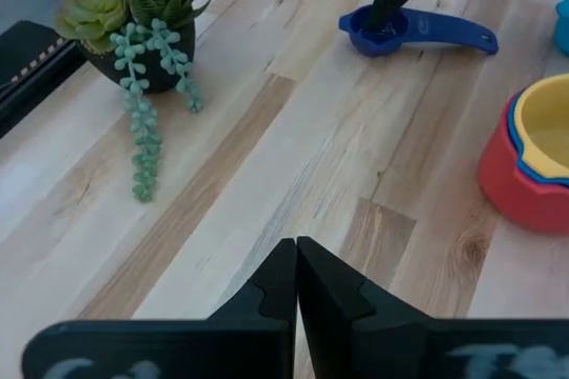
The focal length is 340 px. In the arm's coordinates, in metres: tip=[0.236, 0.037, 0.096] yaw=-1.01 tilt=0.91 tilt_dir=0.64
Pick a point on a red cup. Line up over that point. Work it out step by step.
Red cup: at (533, 200)
Where the gripper would land: (299, 323)
Gap right in the image ≈ 0.130 m
Gap up in the image ≈ 0.051 m
Image right, in the arm's axes = (cos(yaw), sin(yaw)) = (cos(-1.01), sin(-1.01)) = (0.532, -0.847)
Image up, in the arm's axes = (-sin(yaw), cos(yaw)) = (0.847, 0.532)
Move = gap right · image right + gap up · image up = 0.130 · (0.532, -0.847) + 0.051 · (0.847, 0.532) = (0.112, -0.083) m
Goal = tip + move = (0.236, 0.037) + (0.112, -0.083) = (0.348, -0.046) m
Distance to move = √(0.112² + (-0.083)²) = 0.139 m
Lined up before moving (within 0.02 m)? 0.139 ≥ 0.02, so no
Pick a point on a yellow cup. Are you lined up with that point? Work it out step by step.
Yellow cup: at (565, 138)
Where the gripper would land: (299, 323)
Gap right in the image ≈ 0.179 m
Gap up in the image ≈ 0.105 m
Image right, in the arm's axes = (cos(yaw), sin(yaw)) = (cos(-1.01), sin(-1.01)) = (0.532, -0.847)
Image up, in the arm's axes = (-sin(yaw), cos(yaw)) = (0.847, 0.532)
Move = gap right · image right + gap up · image up = 0.179 · (0.532, -0.847) + 0.105 · (0.847, 0.532) = (0.184, -0.096) m
Goal = tip + move = (0.236, 0.037) + (0.184, -0.096) = (0.420, -0.059) m
Distance to move = √(0.184² + (-0.096)²) = 0.208 m
Lined up (within 0.02 m)? 0.208 ≥ 0.02, so no
